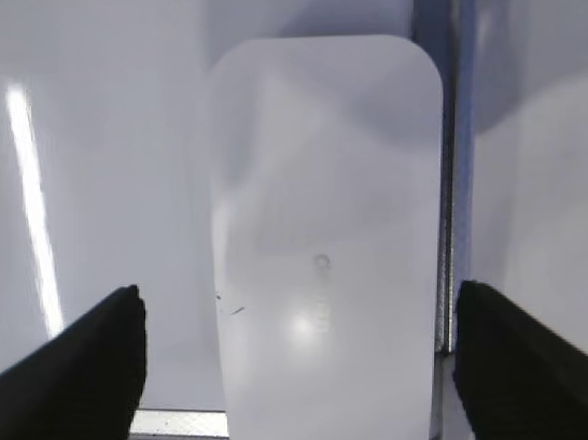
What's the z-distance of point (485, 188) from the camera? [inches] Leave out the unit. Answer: 6.8
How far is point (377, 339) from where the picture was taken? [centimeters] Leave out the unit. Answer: 15.0
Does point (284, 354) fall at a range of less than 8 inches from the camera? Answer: yes
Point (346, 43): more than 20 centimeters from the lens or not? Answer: no
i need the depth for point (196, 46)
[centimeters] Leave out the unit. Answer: 16.6
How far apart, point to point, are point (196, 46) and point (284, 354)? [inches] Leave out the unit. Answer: 3.9
